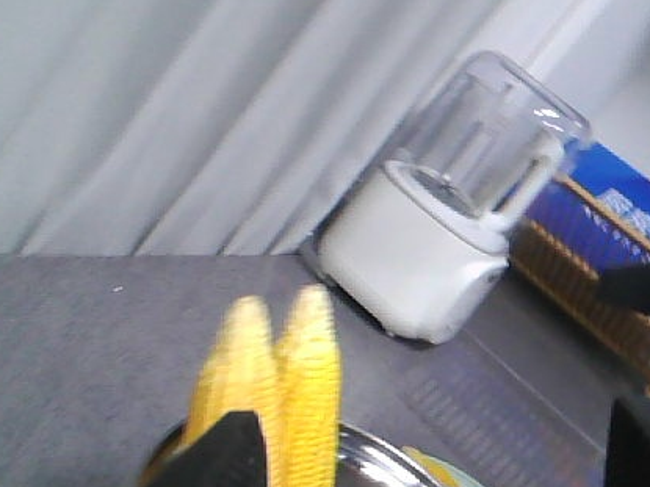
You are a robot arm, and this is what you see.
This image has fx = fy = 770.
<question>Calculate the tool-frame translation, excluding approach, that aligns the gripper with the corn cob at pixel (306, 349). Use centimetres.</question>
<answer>left 6.0 centimetres, down 11.3 centimetres</answer>
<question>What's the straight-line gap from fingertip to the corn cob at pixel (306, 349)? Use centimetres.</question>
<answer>roughly 27.9 centimetres</answer>
